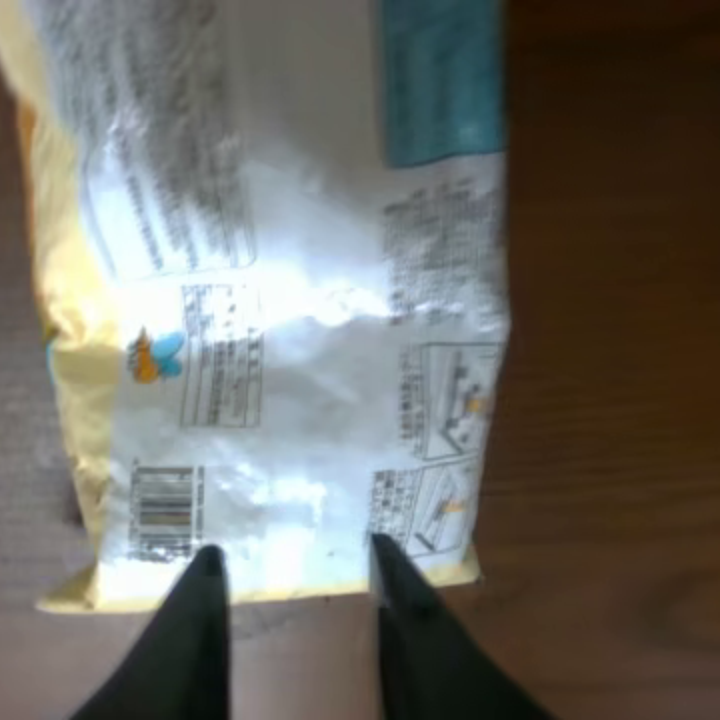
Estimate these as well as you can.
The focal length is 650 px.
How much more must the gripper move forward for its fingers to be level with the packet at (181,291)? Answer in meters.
0.064 meters
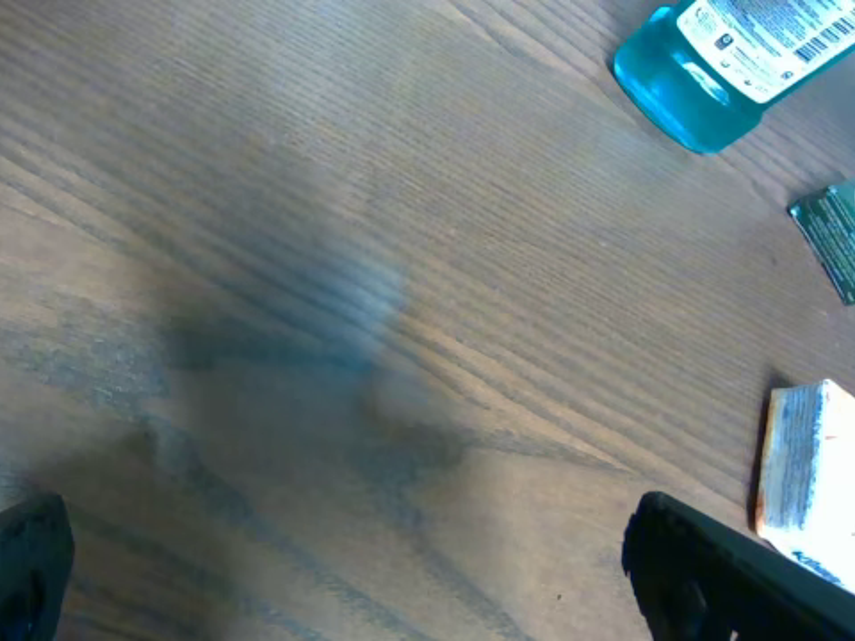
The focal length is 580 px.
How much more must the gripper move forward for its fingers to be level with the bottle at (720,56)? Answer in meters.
0.227 meters
